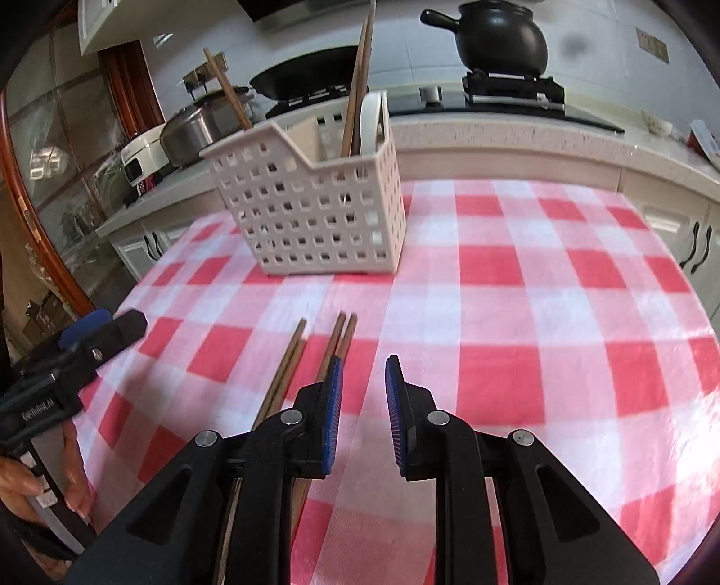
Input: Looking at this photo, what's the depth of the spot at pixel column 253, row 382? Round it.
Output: about 19 cm
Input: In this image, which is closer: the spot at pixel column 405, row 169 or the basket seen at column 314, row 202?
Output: the basket seen at column 314, row 202
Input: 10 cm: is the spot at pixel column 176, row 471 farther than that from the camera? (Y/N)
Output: N
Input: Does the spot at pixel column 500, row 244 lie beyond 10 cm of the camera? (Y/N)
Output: Y
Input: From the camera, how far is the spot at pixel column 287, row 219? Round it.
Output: about 22 cm
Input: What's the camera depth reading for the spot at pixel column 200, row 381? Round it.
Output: about 20 cm
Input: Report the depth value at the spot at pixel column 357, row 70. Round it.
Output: about 18 cm
